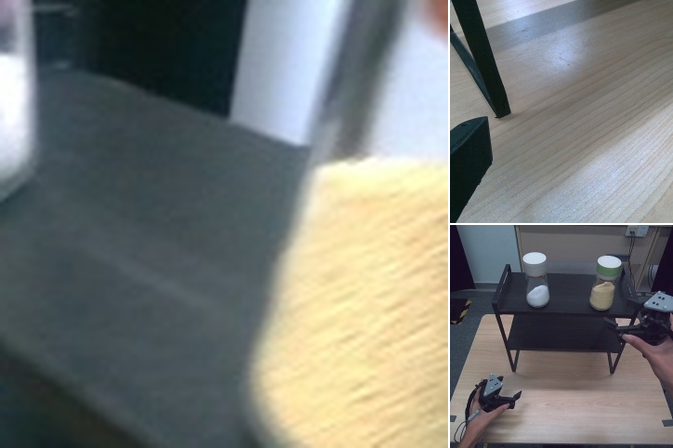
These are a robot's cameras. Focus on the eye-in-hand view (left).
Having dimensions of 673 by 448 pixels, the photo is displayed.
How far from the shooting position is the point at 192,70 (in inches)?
67.63

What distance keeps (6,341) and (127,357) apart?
0.032 metres

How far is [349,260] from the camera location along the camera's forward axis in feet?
0.573

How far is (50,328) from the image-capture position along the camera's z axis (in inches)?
9.07

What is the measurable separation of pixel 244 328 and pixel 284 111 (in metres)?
1.530

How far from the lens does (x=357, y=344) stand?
0.175 m

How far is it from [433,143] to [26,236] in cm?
15.4

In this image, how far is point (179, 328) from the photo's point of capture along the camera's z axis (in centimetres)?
23.9

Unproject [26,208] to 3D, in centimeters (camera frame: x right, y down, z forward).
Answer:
(-6.8, -0.5, 30.0)

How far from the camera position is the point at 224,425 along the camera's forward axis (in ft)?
0.660

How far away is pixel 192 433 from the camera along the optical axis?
19.7 cm

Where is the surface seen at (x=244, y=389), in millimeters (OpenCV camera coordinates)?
(5, 41, 216)

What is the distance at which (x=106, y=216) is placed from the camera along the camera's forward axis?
0.302 m

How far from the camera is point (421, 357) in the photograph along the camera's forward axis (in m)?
0.170

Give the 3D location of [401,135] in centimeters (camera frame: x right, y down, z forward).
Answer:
(3.2, -1.6, 16.8)
